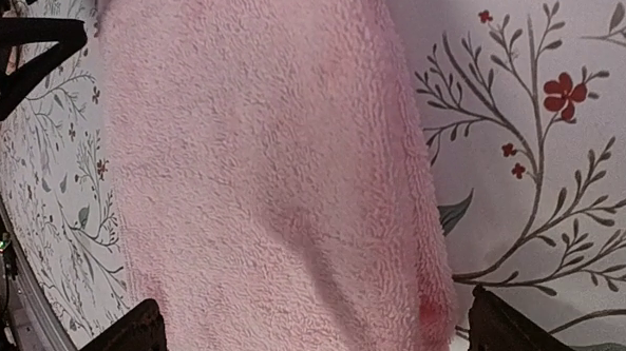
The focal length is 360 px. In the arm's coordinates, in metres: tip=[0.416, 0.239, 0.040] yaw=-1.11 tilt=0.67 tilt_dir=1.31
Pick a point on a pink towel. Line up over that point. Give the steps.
Pink towel: pixel (282, 236)
Where the gripper would land: (352, 290)
Error right in the image ≈ -0.028 m
Error up in the image ≈ 0.015 m
Image right, in the arm's axes = (cos(yaw), sin(yaw)) = (cos(-1.11), sin(-1.11)) = (0.445, -0.896)
Image up, in the arm's axes = (-sin(yaw), cos(yaw)) = (0.896, 0.445)
Move = error right × image right + error up × image up = -0.028 × (0.445, -0.896) + 0.015 × (0.896, 0.445) = (0.001, 0.032) m
Goal = tip + move = (0.416, 0.239) + (0.001, 0.032) = (0.417, 0.271) m
Distance to move = √(0.001² + 0.032²) = 0.032 m
Lined up already (within 0.02 m)? 0.032 ≥ 0.02, so no
